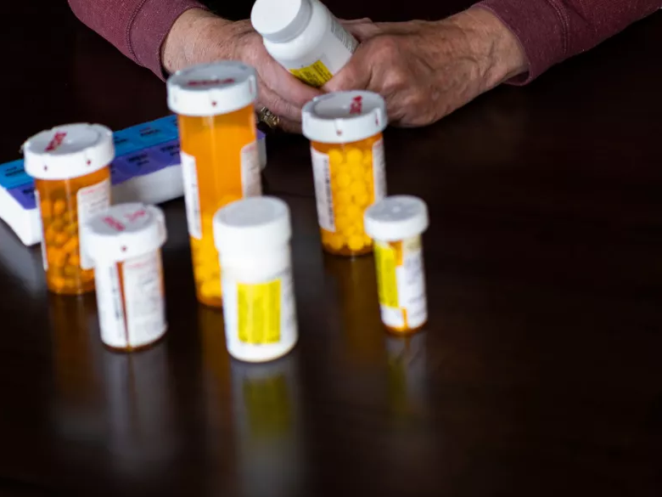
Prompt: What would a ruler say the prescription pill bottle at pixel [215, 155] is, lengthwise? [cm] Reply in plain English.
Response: The object referred to as the prescription pill bottle at pixel [215, 155] is roughly 12.1 cm long.

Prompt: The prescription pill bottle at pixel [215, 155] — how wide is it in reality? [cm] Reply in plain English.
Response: The prescription pill bottle at pixel [215, 155] measures 3.9 cm across.

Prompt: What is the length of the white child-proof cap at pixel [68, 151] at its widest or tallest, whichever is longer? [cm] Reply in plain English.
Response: From one end to the other, the white child-proof cap at pixel [68, 151] is roughly 4.5 cm.

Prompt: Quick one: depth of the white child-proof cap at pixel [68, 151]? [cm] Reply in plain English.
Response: The white child-proof cap at pixel [68, 151] appears at a camera distance of 81.0 cm.

